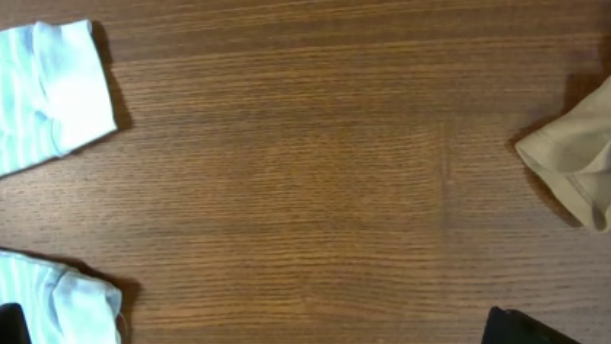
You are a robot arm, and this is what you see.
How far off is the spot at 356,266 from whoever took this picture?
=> Depth: 25.8cm.
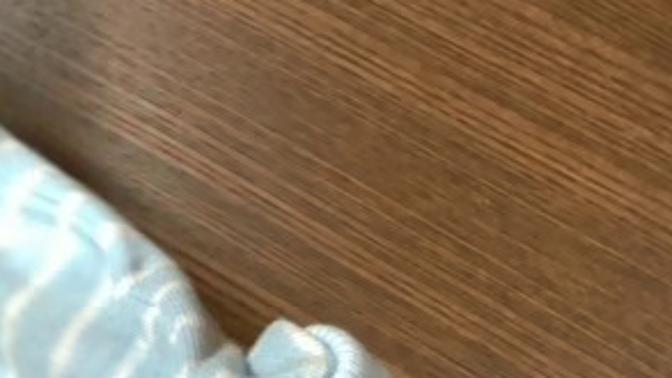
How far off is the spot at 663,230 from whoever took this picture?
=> Depth: 17.0cm.
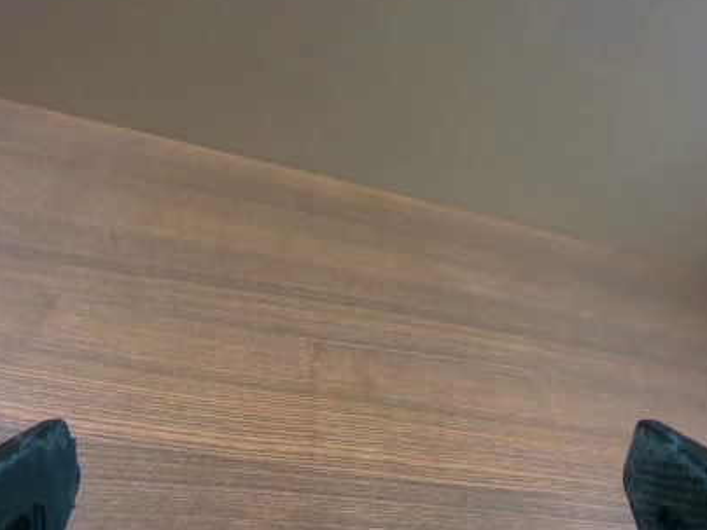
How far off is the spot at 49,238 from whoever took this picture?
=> Depth: 39.3cm.
